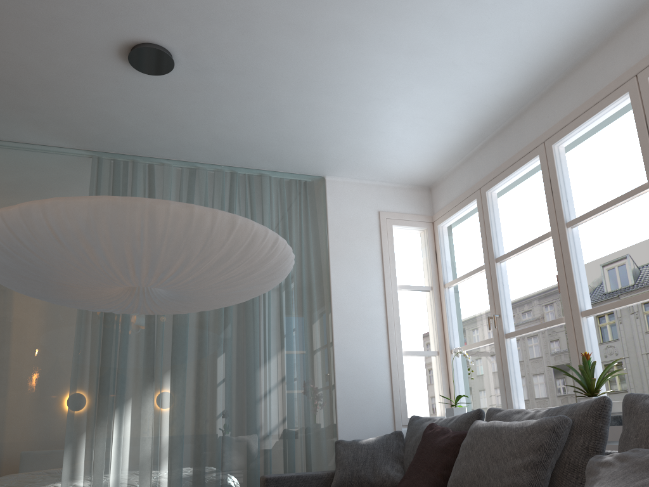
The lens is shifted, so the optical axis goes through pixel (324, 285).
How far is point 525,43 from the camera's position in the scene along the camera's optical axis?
3.05 metres

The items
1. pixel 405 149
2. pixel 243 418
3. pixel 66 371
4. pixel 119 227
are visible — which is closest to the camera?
pixel 119 227

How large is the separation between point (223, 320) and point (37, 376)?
1.21 metres

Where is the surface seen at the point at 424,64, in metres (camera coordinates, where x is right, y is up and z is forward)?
(0.57, 1.26, 3.18)

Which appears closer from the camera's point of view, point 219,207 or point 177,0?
point 177,0

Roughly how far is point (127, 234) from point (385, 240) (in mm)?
2732

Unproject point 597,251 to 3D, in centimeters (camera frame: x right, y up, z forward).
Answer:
(1271, 159, 2611)

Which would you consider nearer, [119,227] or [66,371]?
[119,227]

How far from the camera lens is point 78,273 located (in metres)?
2.29

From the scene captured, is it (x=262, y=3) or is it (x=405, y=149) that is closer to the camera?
(x=262, y=3)

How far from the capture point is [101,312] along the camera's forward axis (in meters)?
3.69

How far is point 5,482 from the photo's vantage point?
327cm

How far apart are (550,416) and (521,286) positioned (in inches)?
1085

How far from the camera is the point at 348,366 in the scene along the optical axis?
13.6ft

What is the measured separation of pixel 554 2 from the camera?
2765mm

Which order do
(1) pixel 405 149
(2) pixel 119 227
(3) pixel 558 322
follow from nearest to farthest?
(2) pixel 119 227, (3) pixel 558 322, (1) pixel 405 149

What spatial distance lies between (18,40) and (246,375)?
2.37 meters

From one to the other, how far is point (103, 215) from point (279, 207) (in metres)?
2.35

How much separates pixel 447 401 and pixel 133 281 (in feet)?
9.12

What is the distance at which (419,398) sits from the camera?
103ft

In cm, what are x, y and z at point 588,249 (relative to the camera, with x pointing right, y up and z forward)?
(1242, 170, 2637)

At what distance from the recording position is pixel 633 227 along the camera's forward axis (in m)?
25.0

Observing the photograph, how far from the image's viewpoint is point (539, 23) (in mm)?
2905
